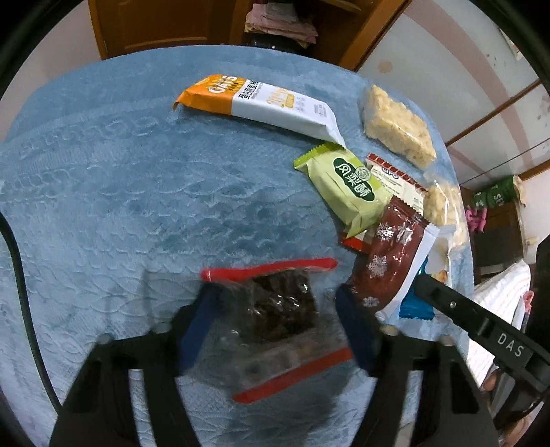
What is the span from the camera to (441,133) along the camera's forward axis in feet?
2.35

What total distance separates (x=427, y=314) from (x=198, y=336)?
155 mm

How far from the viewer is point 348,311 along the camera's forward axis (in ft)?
0.29

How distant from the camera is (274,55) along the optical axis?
18.8 centimetres

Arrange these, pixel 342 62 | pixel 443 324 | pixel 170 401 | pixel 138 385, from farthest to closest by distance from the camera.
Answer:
pixel 342 62 > pixel 443 324 > pixel 138 385 > pixel 170 401

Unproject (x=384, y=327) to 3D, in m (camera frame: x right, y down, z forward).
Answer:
(0.044, 0.037, 0.069)

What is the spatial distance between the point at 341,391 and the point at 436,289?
9.2 centimetres

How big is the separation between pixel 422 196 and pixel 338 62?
0.58 metres

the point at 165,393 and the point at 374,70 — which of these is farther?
the point at 374,70

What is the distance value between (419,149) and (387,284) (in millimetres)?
150

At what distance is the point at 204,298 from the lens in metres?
0.09

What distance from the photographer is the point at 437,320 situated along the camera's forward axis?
126mm

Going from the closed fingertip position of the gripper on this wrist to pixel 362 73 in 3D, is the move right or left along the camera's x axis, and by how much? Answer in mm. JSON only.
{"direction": "right", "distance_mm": 294}

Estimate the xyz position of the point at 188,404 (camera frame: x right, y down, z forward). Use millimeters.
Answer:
(-45, 90, 77)

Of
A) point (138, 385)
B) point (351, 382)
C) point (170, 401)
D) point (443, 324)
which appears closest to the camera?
point (170, 401)

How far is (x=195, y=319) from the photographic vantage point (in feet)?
0.25

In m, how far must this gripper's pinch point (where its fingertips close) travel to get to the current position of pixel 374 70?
0.74

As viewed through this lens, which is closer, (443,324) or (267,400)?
(267,400)

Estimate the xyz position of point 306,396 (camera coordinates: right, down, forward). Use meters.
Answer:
(0.019, 0.094, 0.093)

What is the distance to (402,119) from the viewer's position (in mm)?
163

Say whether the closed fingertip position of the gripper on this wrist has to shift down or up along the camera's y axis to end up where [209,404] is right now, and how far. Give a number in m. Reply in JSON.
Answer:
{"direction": "down", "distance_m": 0.054}

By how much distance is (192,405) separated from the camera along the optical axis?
0.08 metres

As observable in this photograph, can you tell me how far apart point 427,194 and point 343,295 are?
0.14 metres

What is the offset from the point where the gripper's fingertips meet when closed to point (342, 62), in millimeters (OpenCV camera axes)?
(209, -553, 327)

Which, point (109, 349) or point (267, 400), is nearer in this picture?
point (109, 349)

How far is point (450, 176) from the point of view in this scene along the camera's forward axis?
0.19 m

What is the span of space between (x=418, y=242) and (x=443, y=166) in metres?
0.19
